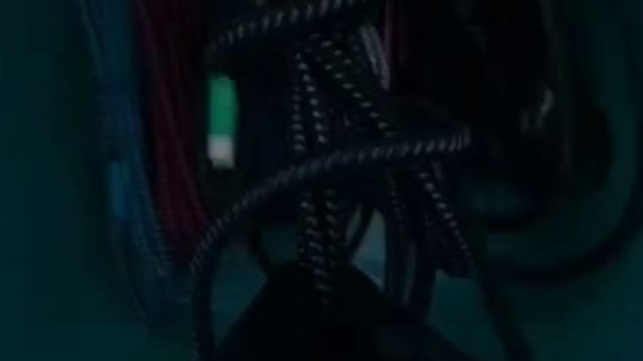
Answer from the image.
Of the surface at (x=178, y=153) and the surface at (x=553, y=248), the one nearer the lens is the surface at (x=178, y=153).
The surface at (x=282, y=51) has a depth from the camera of 10.7 centimeters.
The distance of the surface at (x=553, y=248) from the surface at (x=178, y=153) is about 11.2 centimeters.
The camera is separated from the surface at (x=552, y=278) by 16.5 centimeters.
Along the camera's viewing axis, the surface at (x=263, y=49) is 11.0 centimeters out.
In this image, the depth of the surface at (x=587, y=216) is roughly 16.5 centimeters.
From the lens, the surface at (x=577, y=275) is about 16.2 centimeters away.
